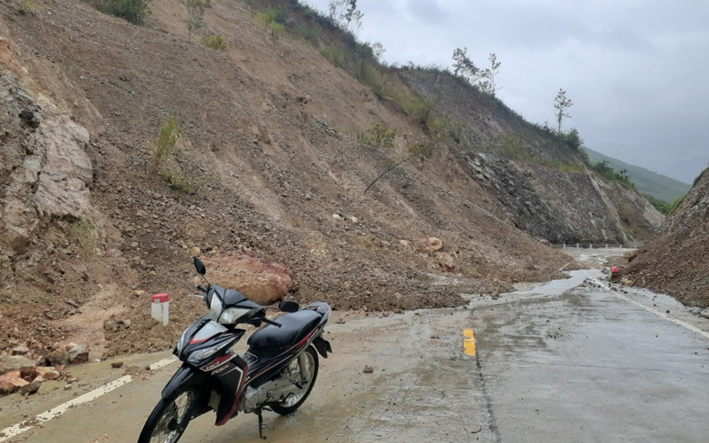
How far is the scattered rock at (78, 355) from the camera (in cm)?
591.2
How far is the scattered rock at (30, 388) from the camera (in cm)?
478.5
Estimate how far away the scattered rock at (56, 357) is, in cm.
580.1
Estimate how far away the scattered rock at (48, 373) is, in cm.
529.5
